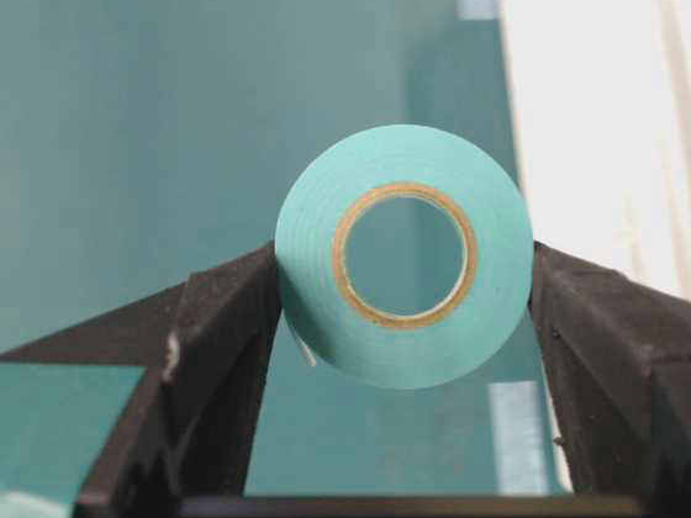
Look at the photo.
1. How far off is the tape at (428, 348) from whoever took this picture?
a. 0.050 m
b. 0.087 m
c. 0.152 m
c. 0.152 m
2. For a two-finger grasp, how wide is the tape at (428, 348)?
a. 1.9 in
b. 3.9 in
a. 1.9 in
